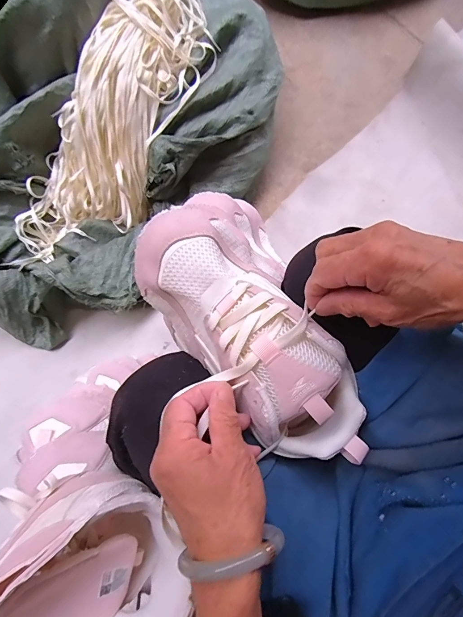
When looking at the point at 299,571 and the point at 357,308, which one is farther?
the point at 299,571

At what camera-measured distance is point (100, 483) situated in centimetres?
31.5

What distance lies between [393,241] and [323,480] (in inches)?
9.08

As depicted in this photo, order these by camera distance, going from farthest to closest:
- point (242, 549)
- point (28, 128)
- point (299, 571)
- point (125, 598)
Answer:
point (28, 128) > point (125, 598) > point (299, 571) > point (242, 549)

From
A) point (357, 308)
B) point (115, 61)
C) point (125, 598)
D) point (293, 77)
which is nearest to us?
point (357, 308)

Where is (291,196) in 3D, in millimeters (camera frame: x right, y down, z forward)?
(139, -253, 809)

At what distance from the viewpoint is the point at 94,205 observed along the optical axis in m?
0.72

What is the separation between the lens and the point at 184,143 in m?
0.65

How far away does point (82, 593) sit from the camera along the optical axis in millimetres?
303

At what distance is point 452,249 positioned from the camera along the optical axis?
0.21 m

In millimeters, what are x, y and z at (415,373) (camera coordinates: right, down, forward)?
(160, 57, 296)

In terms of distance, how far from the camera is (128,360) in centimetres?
53.9

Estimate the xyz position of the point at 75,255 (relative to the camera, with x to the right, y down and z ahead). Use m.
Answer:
(-0.299, -0.100, 0.701)

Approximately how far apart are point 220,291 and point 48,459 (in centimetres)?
26.4

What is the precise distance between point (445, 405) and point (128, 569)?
322 millimetres

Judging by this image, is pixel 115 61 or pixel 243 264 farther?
pixel 115 61

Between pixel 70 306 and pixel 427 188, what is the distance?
838 millimetres

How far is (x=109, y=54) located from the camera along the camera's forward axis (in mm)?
611

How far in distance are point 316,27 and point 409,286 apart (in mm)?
1032

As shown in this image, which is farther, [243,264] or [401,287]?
[243,264]

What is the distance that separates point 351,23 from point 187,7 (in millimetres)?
539

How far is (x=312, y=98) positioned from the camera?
906 mm

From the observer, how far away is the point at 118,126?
0.65 m
